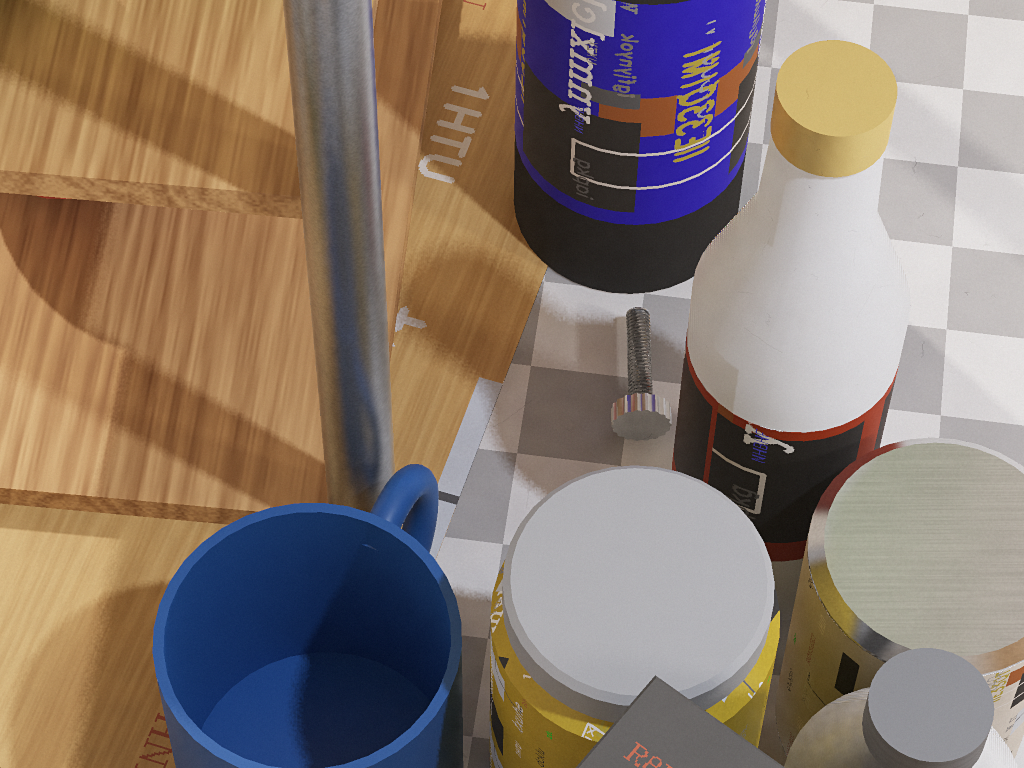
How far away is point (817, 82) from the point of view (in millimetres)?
717

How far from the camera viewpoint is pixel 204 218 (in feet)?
3.156

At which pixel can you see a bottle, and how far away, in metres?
(798, 309), 0.764 metres

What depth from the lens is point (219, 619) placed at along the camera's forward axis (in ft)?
2.754

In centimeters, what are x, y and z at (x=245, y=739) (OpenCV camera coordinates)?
(-8.0, 10.7, 87.0)

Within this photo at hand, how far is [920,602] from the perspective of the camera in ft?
2.551

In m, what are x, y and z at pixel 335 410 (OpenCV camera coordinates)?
(-0.050, 0.008, 0.828)

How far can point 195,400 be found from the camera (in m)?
0.925

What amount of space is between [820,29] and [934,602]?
30.4 centimetres

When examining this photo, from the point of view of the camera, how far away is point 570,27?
85.3 cm

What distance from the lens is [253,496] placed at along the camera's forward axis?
2.974ft

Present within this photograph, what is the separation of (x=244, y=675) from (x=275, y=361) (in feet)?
0.360

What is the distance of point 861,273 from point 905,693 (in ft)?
0.407

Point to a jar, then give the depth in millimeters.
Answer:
(627, 613), 745 millimeters

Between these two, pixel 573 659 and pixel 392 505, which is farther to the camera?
pixel 392 505

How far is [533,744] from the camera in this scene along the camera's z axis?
0.772 m

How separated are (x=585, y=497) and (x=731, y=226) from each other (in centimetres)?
8.4

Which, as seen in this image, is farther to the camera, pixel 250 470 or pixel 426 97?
pixel 426 97

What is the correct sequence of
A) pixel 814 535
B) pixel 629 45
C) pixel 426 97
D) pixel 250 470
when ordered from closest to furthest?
1. pixel 814 535
2. pixel 629 45
3. pixel 250 470
4. pixel 426 97
